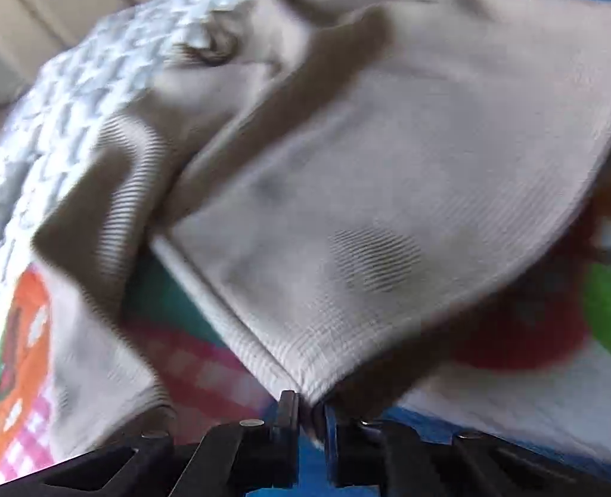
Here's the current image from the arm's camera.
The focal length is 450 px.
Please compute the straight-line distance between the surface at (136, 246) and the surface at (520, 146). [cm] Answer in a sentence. The surface at (136, 246) and the surface at (520, 146) sit about 26.5 cm from each other.
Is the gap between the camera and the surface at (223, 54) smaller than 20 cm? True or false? False.
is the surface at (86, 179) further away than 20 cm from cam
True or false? True.
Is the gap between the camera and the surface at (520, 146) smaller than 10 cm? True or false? False.
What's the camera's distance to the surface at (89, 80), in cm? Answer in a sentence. In this image, the depth of the surface at (89, 80) is roughly 57.4 cm.
